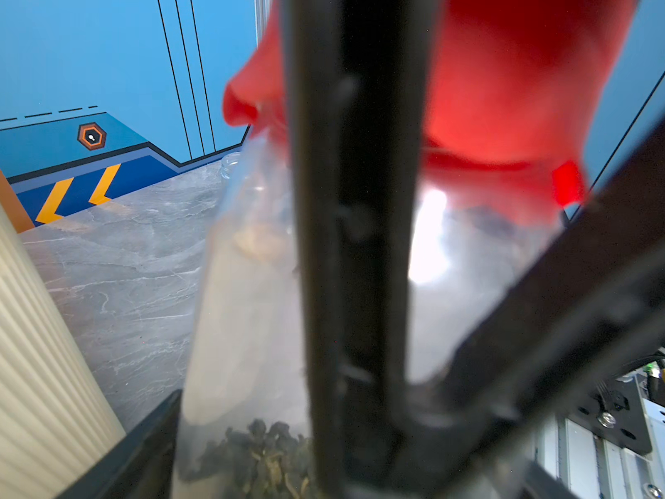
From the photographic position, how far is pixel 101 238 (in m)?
0.43

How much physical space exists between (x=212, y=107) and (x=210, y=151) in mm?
99

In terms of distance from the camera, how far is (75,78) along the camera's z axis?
43.3 centimetres

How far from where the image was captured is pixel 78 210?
49.9cm

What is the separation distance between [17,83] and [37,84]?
0.074 ft

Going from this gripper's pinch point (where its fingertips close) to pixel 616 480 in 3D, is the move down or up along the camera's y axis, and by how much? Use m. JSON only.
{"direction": "down", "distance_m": 0.139}

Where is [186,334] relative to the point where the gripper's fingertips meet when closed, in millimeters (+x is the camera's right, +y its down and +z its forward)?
(-166, 44, 222)

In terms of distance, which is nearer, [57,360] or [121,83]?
[57,360]

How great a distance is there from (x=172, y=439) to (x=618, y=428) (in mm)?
400

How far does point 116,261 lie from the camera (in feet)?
1.30

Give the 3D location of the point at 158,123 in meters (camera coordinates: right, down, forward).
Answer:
(-0.372, -0.251, 0.567)

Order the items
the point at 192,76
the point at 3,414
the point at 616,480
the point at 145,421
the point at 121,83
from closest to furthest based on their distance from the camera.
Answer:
the point at 145,421 < the point at 3,414 < the point at 616,480 < the point at 121,83 < the point at 192,76

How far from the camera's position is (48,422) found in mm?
132

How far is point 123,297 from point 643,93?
79.4cm

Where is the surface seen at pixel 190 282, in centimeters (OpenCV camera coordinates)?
(-20.1, 4.3, 37.9)

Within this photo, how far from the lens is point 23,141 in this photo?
40.6cm

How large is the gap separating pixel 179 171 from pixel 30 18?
31.5 centimetres

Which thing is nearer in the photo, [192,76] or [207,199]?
[207,199]

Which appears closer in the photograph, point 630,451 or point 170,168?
point 630,451

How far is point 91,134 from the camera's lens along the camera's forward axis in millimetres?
477

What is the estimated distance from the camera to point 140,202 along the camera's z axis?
0.52 metres

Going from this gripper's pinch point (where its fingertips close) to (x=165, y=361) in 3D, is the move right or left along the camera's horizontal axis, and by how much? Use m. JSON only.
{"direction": "left", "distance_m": 0.174}

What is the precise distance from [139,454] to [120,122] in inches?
25.06

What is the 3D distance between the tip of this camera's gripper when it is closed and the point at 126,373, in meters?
0.28

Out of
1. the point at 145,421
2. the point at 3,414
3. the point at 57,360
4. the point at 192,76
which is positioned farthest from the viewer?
the point at 192,76

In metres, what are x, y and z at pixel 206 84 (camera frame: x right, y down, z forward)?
(-0.296, -0.361, 0.629)

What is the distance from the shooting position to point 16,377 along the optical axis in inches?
4.44
